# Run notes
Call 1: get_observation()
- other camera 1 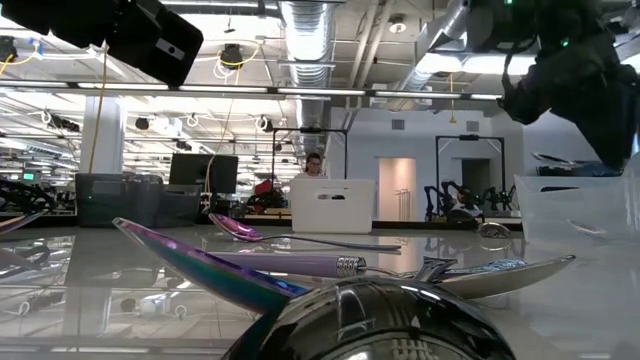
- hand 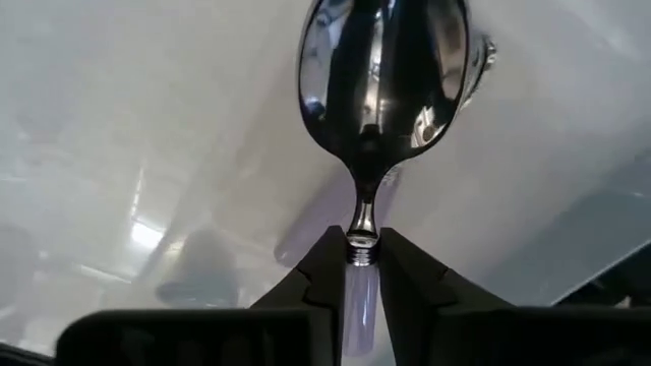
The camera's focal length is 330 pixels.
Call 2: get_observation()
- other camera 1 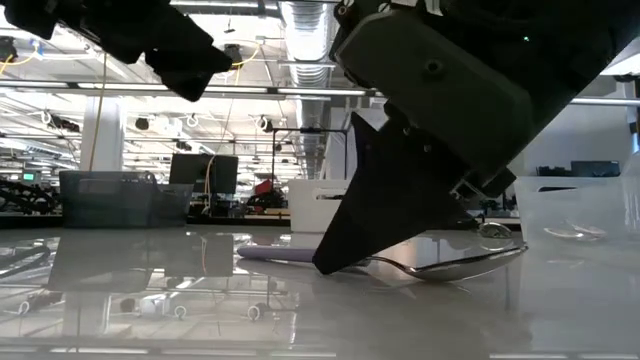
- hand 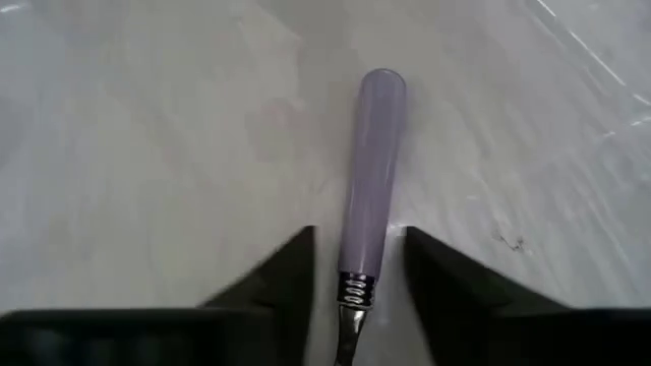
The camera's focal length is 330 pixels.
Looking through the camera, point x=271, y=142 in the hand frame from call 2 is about 0.110 m away.
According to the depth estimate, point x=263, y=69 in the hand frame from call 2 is 0.121 m from the camera.
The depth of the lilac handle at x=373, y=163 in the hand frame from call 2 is 0.104 m.
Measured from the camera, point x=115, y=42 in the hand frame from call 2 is 0.122 m away.
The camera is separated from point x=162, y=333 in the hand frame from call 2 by 0.036 m.
